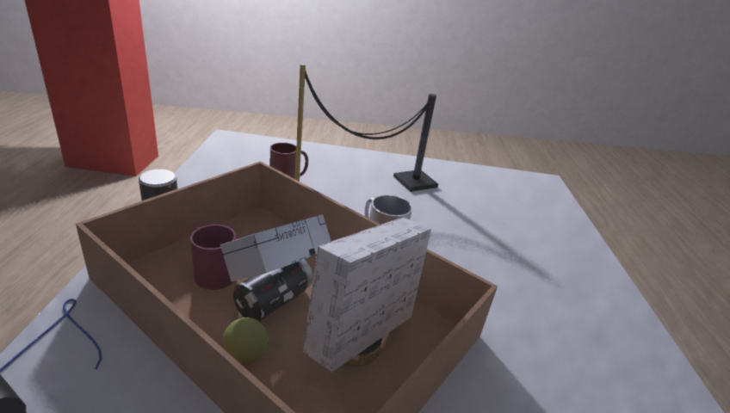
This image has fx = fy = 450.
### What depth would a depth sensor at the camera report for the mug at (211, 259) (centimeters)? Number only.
79.9

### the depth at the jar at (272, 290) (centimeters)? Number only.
76.2

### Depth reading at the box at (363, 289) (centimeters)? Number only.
62.4

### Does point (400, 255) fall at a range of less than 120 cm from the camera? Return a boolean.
true

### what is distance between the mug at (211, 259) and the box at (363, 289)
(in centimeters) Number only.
32.2

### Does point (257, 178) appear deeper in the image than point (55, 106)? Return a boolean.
false

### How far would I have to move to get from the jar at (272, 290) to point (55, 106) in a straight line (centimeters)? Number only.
204.4

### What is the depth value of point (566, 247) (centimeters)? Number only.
111.1

